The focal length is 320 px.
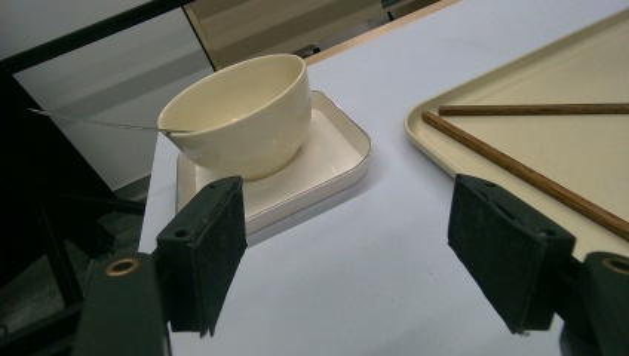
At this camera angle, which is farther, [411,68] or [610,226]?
[411,68]

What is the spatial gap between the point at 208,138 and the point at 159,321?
16.8 centimetres

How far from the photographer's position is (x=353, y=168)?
0.218 metres

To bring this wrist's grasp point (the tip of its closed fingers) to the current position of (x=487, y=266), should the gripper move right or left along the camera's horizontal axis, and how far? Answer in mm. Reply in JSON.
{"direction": "right", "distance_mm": 36}

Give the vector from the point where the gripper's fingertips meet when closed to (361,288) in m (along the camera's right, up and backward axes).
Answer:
(0.014, -0.050, -0.054)

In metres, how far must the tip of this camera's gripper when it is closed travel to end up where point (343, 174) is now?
0.105

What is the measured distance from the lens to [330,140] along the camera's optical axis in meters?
0.279

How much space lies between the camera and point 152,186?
1.022 feet

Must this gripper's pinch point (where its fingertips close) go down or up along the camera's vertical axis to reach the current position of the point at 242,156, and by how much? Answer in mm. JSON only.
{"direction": "up", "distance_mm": 22}

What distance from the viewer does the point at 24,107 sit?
98.1cm

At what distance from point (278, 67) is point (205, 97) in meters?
0.071

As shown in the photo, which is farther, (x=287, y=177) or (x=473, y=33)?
(x=473, y=33)

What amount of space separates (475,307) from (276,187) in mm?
155

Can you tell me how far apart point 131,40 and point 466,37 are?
48.49 inches

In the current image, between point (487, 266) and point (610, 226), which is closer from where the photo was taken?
point (487, 266)

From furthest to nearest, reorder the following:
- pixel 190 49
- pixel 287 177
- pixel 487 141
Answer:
pixel 190 49 > pixel 287 177 > pixel 487 141

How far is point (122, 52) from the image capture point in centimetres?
118.9

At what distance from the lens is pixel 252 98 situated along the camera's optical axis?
0.302 meters

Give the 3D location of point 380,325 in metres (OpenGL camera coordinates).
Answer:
(0.030, -0.069, -0.150)

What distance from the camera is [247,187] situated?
0.852 ft

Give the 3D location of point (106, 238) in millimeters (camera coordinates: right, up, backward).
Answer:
(-836, -241, -1277)

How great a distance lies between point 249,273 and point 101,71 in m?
1.339

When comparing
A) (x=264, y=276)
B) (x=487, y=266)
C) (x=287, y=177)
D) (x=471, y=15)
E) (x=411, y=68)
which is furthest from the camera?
(x=471, y=15)

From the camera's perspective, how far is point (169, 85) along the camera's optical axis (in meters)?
1.302

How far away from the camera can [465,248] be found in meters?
0.095

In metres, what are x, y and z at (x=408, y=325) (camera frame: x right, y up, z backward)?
(0.043, -0.067, -0.146)

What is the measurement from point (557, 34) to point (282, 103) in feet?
0.909
